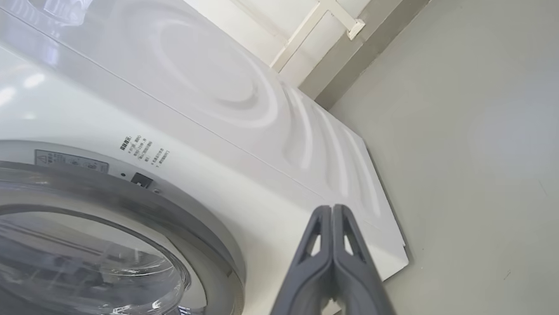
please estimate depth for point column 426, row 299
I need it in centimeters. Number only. 44.0
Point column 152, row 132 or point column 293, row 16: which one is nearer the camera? point column 152, row 132
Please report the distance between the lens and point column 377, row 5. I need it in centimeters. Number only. 97.4
